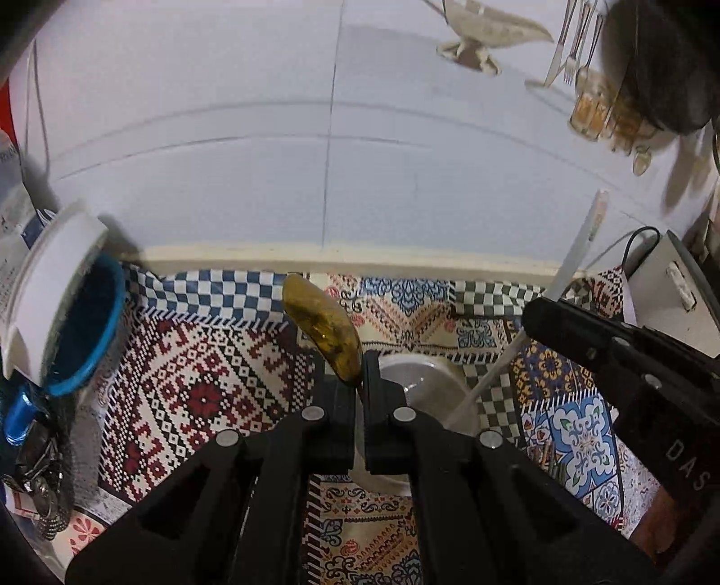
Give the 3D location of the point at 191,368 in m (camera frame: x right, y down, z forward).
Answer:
(-0.171, 0.079, 0.234)

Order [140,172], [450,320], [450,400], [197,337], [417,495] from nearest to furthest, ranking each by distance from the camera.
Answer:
1. [417,495]
2. [450,400]
3. [140,172]
4. [197,337]
5. [450,320]

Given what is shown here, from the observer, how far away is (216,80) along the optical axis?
14.3 centimetres

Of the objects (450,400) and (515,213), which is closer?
(450,400)

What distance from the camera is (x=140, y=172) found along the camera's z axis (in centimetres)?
18.8

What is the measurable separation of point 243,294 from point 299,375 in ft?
0.36

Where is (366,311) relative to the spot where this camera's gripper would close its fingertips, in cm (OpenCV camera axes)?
(0.6, -1.2, 16.8)

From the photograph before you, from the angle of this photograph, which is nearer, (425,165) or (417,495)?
(417,495)

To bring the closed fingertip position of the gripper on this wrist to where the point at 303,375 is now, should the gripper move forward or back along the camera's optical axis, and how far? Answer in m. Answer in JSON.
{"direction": "forward", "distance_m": 0.119}

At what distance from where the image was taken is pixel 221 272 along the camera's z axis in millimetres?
282

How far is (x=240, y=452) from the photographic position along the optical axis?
0.06m

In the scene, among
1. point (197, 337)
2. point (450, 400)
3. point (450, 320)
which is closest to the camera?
point (450, 400)

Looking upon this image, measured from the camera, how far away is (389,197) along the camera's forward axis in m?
0.25

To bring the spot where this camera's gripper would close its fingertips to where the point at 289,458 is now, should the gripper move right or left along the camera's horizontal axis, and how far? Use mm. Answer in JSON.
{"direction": "left", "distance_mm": 18}

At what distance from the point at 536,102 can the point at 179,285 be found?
15.90 inches

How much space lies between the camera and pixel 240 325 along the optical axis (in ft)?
0.89

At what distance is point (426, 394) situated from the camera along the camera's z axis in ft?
0.58

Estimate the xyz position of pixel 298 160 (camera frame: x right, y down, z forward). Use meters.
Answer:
(-0.052, -0.110, 0.213)

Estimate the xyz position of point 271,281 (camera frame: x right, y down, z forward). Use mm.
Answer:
(-97, -9, 290)

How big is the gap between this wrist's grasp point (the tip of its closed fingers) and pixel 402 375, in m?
0.06

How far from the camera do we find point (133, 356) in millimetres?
223

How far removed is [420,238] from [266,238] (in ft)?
0.54

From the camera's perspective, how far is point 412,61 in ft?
0.49

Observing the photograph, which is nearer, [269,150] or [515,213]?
[269,150]

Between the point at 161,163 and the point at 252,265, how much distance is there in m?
0.15

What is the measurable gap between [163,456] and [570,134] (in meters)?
0.50

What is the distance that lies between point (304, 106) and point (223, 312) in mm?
222
